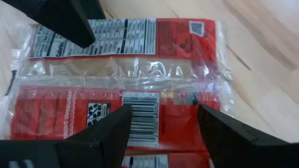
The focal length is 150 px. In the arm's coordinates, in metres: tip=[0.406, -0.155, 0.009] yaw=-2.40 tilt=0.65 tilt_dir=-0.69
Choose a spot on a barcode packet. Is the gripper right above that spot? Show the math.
Barcode packet: at (159, 135)
Going straight down, the gripper lands at: (164, 110)
Offset right in the image ≈ -0.005 m
Offset up in the image ≈ -0.017 m
Image right, in the arm's axes = (cos(yaw), sin(yaw)) = (cos(-2.40), sin(-2.40)) = (-0.737, -0.675)
Image up, in the arm's axes = (-sin(yaw), cos(yaw)) = (0.675, -0.737)
Move = offset right × image right + offset up × image up = -0.005 × (-0.737, -0.675) + (-0.017) × (0.675, -0.737) = (-0.008, 0.016) m
Goal = tip + move = (0.406, -0.155) + (-0.008, 0.016) = (0.398, -0.139) m
Distance to move = √((-0.008)² + 0.016²) = 0.018 m
Lined up (within 0.02 m)? 0.018 < 0.02, so yes
